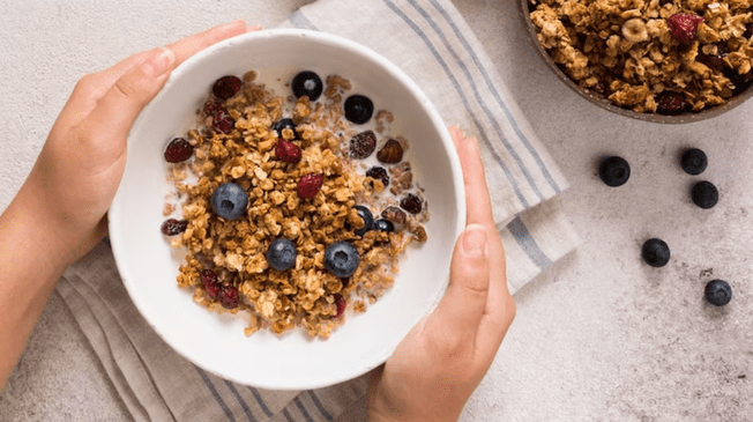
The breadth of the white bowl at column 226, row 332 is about 16.2cm.
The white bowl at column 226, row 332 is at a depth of 41.4cm.
